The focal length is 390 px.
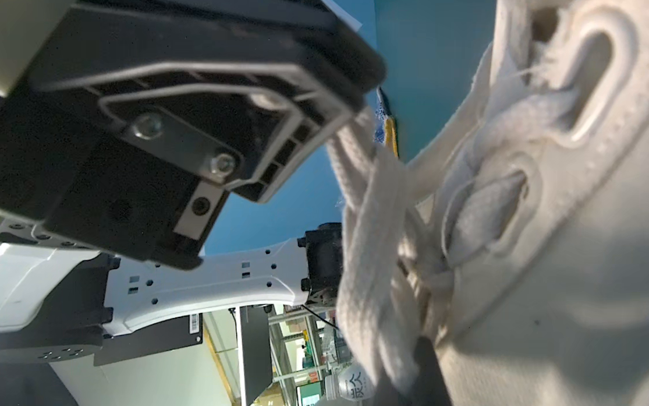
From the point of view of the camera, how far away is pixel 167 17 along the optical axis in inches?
3.31

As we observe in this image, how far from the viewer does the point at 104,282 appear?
0.445 metres

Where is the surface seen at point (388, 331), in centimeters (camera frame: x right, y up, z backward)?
(1.4, -2.4, -8.2)

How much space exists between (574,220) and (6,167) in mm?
123

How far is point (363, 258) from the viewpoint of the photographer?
8.6cm

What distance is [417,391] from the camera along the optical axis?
3.04 inches

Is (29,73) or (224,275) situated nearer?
(29,73)

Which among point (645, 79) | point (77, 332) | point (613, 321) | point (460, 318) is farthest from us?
point (77, 332)

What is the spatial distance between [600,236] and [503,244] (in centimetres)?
2.0

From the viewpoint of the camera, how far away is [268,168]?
11.4 centimetres

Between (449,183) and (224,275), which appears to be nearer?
(449,183)

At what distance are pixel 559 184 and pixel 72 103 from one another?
0.111m

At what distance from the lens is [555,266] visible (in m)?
0.071

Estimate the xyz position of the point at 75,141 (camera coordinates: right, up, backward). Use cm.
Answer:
(-6.1, 1.6, -11.2)

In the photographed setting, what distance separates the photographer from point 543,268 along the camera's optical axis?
73 mm

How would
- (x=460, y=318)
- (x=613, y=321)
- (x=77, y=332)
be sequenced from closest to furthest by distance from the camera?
(x=613, y=321) < (x=460, y=318) < (x=77, y=332)

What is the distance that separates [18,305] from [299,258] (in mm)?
231

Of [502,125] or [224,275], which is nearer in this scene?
[502,125]

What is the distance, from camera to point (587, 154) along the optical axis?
0.187ft

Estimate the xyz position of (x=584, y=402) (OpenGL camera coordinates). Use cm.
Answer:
(5.6, -4.0, -8.1)

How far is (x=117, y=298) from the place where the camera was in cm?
44.5

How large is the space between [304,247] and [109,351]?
256 millimetres
